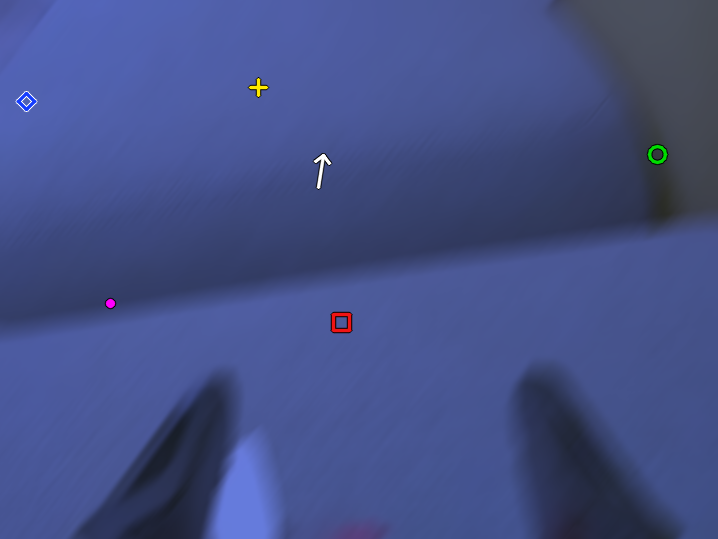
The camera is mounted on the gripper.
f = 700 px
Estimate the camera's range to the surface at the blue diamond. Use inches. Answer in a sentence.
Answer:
The surface at the blue diamond is at a depth of 22.9 inches.
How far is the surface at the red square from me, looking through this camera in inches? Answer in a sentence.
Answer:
Along the camera's viewing axis, the surface at the red square is 11.5 inches out.
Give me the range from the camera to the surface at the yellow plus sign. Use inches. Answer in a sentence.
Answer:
The distance from the camera to the surface at the yellow plus sign comes out to 20.9 inches.
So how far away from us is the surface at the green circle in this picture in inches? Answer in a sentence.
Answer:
The range from the camera to the surface at the green circle is 20.7 inches.
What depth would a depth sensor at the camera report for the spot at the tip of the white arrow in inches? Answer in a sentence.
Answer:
Looking through the camera, the spot at the tip of the white arrow is about 18.9 inches away.
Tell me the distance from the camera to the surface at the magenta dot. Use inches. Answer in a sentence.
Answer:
The estimated depth of the surface at the magenta dot from the camera is 19.2 inches.
